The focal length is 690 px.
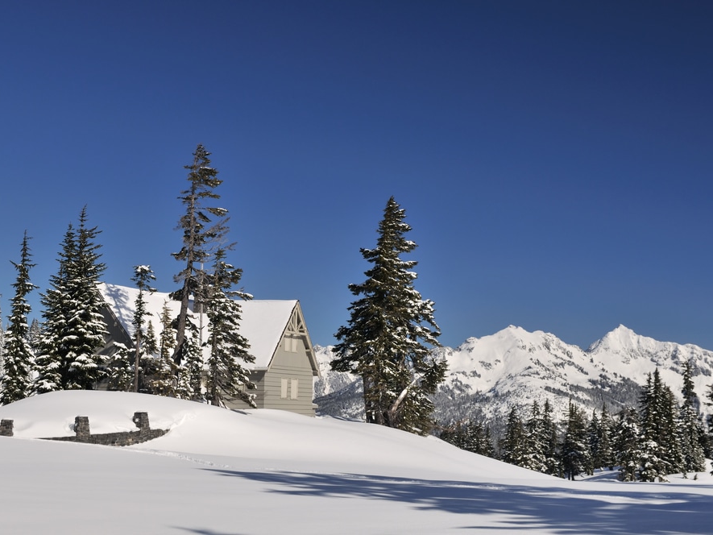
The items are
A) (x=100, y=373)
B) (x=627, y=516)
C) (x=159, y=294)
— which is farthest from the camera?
(x=159, y=294)

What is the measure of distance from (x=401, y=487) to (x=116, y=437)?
12.8m

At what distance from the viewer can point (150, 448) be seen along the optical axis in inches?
866

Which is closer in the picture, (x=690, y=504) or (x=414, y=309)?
(x=690, y=504)

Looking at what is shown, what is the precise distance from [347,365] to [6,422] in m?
24.9

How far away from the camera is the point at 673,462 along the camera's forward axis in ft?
248

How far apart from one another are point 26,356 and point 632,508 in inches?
1708

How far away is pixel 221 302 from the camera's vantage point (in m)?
41.3

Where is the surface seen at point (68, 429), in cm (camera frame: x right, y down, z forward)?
(-910, 514, 2165)

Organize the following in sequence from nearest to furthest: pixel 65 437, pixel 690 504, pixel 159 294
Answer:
pixel 690 504 < pixel 65 437 < pixel 159 294

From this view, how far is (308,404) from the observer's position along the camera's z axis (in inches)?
1968

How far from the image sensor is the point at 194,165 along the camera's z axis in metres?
40.4

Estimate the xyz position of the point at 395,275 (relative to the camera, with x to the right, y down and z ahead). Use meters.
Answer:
(2.40, 0.48, 42.69)

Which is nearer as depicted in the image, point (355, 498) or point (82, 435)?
point (355, 498)

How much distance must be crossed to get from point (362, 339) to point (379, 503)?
3237 cm

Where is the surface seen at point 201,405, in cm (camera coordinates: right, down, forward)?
(-632, 562, 2787)

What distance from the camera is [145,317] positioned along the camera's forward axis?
46344mm

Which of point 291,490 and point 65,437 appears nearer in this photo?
point 291,490

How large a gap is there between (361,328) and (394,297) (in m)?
2.85

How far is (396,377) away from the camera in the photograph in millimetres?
40654

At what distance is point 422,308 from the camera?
45.4 metres

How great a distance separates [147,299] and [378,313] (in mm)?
17751

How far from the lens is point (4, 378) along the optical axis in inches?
1732
